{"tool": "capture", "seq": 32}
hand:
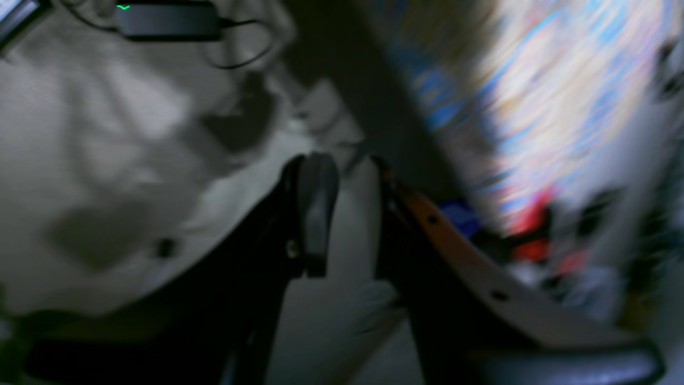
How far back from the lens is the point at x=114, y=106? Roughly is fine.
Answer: It's roughly 124 mm from the lens.
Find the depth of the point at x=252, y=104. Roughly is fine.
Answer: That's 145 mm.
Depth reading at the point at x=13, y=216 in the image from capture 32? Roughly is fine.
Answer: 122 mm, roughly.
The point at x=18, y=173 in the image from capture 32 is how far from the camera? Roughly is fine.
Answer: That's 119 mm.
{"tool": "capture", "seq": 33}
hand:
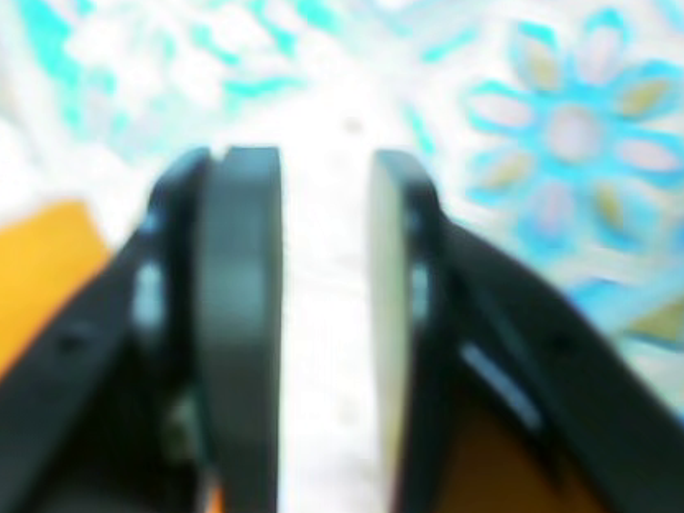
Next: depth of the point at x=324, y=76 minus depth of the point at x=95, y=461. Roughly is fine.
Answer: Estimated 181 mm.
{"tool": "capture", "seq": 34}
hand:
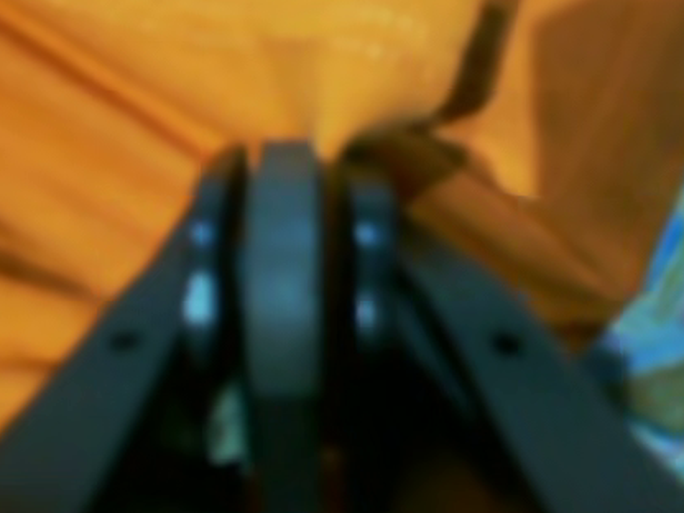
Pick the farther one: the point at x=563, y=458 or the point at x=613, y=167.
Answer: The point at x=613, y=167 is more distant.
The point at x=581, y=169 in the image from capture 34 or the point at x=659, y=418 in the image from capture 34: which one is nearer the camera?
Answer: That would be the point at x=581, y=169 in the image from capture 34.
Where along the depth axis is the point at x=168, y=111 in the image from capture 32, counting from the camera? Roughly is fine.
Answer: Somewhere near 131 mm.
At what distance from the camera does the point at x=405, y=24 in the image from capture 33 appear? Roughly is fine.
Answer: It's about 261 mm away.
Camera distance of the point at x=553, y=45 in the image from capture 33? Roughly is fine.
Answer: The depth is 259 mm.
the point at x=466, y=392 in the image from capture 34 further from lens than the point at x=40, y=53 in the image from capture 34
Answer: nope
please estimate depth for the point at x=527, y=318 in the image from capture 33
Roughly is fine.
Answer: Roughly 88 mm.
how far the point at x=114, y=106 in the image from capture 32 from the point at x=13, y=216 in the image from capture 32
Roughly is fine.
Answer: ~64 mm
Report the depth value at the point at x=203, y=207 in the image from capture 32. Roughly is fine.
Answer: Looks like 154 mm.
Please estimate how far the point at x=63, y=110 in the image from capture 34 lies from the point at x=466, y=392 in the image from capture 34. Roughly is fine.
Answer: The distance is about 84 mm.
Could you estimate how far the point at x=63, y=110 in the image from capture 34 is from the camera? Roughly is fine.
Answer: Roughly 136 mm from the viewpoint.
